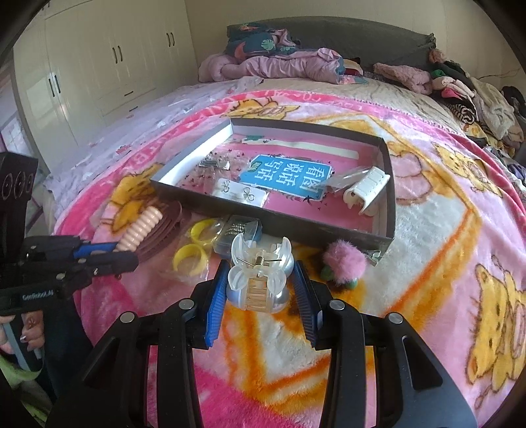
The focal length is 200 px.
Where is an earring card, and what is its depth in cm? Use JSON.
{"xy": [240, 194], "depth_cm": 23.4}
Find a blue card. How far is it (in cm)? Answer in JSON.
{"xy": [289, 174], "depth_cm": 27.6}
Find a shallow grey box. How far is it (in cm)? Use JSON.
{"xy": [273, 220], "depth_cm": 19.0}
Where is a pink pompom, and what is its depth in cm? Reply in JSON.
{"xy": [345, 262], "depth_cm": 15.1}
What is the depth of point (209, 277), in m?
0.184
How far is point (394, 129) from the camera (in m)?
0.396
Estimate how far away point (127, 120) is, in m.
0.874
